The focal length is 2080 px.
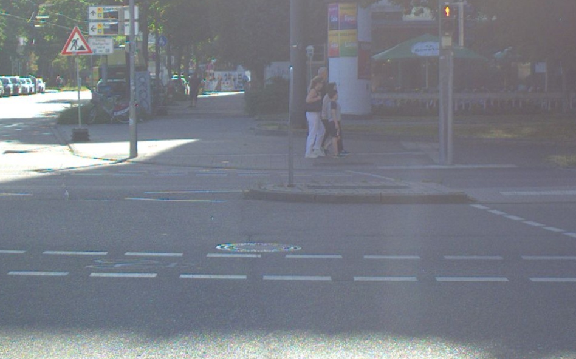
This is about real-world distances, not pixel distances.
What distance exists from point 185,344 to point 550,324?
2.70 meters

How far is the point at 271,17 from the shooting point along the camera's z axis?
72.7 m

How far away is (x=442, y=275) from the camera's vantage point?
16.9 metres

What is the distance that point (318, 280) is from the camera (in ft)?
54.1

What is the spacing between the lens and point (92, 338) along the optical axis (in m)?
12.7

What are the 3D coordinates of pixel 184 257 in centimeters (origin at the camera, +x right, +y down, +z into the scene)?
(-90, 67, 1822)

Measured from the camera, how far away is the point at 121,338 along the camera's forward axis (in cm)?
1278

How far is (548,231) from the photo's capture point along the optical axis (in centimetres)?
2085

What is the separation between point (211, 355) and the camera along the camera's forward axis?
1191 cm

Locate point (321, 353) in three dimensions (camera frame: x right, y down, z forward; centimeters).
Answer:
(20, 100, 1212)

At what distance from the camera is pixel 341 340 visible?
1267 centimetres

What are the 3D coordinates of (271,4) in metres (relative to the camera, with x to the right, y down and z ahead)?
(-0.59, -6.14, 73.23)

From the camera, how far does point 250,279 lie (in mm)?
16401
